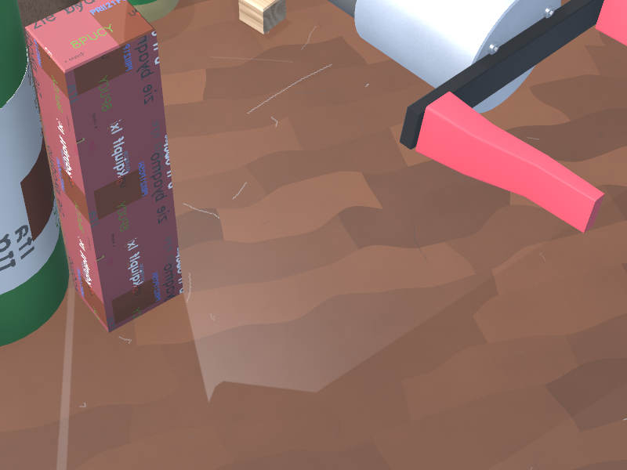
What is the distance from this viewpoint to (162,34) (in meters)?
0.93

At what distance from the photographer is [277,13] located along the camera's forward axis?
93.0 centimetres

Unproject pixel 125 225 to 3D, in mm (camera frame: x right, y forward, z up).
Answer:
(-89, 742, 5)

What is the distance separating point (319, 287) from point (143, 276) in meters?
0.09

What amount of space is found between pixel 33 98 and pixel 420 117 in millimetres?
240

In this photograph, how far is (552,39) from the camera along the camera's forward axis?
0.59 meters

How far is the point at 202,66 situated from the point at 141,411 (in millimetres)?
239

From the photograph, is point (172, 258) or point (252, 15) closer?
point (172, 258)

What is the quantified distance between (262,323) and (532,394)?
14.0 cm

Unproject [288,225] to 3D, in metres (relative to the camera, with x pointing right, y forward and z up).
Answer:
(-0.014, 0.837, 0.005)

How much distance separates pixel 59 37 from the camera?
2.174ft

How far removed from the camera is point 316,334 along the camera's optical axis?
79.2cm

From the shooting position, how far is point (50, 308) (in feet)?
2.61

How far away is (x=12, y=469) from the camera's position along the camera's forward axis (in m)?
0.74

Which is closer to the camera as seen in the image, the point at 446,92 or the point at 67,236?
the point at 446,92

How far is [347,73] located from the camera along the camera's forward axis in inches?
35.86

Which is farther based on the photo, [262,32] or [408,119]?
[262,32]
